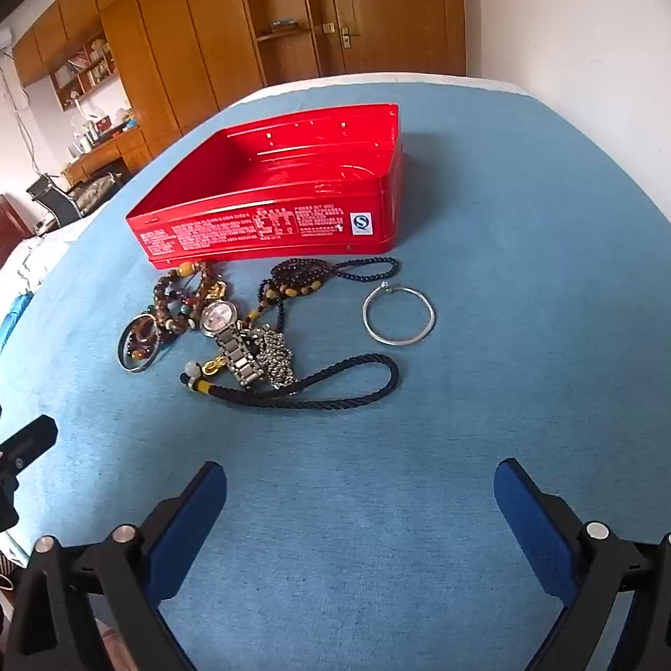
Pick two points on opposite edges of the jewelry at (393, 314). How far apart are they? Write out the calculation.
Real size ≈ 4.8 cm
Opposite edges: (362, 307), (434, 325)
Apparent size = √((434 - 362)² + (325 - 307)²) = 74 px
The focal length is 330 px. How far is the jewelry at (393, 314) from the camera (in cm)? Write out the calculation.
Depth = focal length · real size / apparent size = 330 · 4.8 / 74 = 21.4 cm
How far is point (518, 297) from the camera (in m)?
0.210
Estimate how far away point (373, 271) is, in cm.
23.4
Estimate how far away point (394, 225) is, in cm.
23.8
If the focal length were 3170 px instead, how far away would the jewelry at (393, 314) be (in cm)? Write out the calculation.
Depth = focal length · real size / apparent size = 3170 · 4.8 / 74 = 205.6 cm
